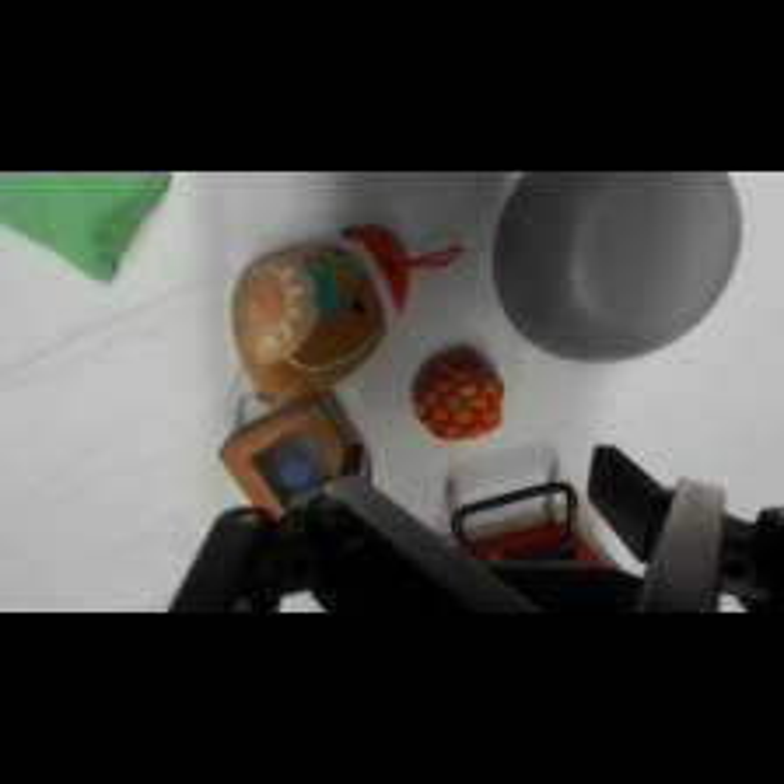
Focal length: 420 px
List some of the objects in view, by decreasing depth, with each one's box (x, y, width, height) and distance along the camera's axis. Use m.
1. brown box: [220, 396, 144, 122]; 0.321 m
2. orange patterned ball: [413, 350, 91, 91]; 0.308 m
3. gray bowl: [494, 172, 248, 188]; 0.279 m
4. green cloth: [0, 172, 172, 108]; 0.270 m
5. gingerbread plush toy: [234, 224, 228, 178]; 0.253 m

